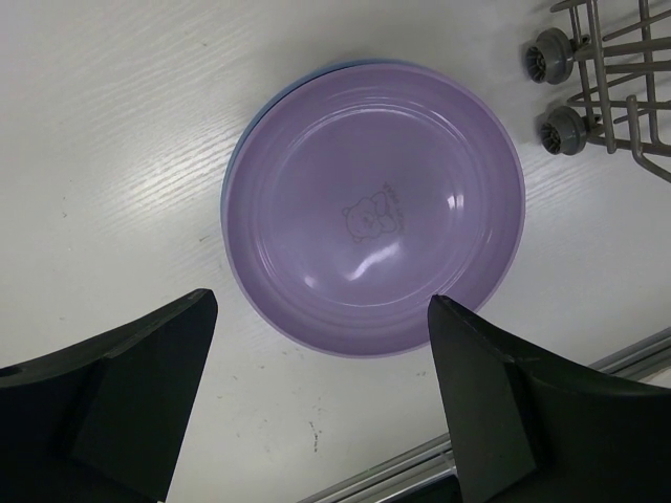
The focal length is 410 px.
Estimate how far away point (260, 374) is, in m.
0.37
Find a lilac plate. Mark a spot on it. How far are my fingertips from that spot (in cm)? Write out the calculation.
Where the fingertips would meet: at (318, 301), depth ≈ 14.9 cm
Lilac plate: at (373, 196), depth ≈ 28.7 cm
Forward = object depth - fingertip depth = 28.7 - 14.9 = 13.8 cm
Right of the fingertips ≈ 3.3 cm
Down from the fingertips ≈ -5.8 cm
Distance = √(forward² + right² + down²) = √(13.8² + 3.3² + (-5.8)²) = 15.3 cm
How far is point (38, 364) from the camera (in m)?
0.08
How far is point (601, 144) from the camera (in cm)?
27.9
